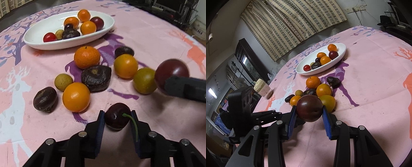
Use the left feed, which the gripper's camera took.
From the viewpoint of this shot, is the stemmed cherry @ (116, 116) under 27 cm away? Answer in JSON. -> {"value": true}
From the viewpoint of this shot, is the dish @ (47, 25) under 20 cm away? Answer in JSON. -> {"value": false}
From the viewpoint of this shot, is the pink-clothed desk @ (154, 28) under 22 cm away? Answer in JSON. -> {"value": false}
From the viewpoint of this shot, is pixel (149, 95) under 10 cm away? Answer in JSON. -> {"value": false}
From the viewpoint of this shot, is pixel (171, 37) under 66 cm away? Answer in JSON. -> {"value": true}
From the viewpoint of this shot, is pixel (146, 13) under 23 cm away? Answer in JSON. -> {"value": false}
